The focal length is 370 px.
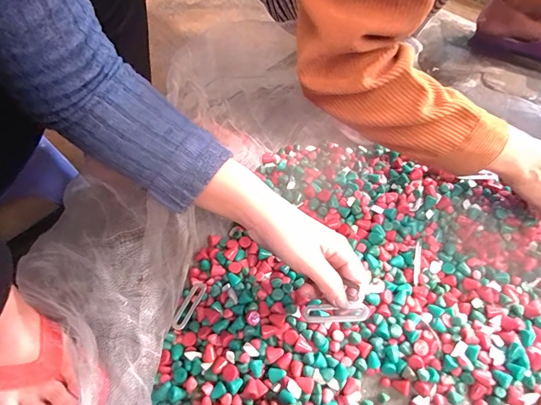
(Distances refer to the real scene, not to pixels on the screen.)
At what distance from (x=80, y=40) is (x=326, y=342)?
0.337 meters

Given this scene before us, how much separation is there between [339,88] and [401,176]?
19.9 cm

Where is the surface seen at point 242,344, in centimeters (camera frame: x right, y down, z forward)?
(-2.8, 14.2, 36.6)

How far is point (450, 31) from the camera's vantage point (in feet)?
2.366

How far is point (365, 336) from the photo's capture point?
38.0cm

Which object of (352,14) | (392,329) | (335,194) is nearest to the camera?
(352,14)

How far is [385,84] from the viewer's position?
0.318 m

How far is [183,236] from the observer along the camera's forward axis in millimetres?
388

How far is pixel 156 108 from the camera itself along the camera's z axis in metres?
0.316

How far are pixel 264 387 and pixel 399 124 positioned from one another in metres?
0.279

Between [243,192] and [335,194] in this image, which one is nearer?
[243,192]

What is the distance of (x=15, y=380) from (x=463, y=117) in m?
0.477

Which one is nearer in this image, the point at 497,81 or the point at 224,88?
the point at 224,88

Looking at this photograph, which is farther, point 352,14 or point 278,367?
point 278,367

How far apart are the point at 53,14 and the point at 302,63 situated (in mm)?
194

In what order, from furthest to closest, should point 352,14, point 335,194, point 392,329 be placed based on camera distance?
point 335,194
point 392,329
point 352,14

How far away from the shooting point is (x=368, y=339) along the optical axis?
1.234 ft

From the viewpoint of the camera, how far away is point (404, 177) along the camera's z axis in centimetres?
47.4

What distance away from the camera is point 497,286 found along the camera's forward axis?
41.2 centimetres

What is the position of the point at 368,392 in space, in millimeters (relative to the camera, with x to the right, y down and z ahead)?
(98, 190, 367)

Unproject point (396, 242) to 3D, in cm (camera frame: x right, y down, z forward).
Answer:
(15.1, 4.8, 43.8)

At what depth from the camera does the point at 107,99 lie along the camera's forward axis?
303 mm

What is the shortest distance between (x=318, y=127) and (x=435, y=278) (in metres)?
0.267
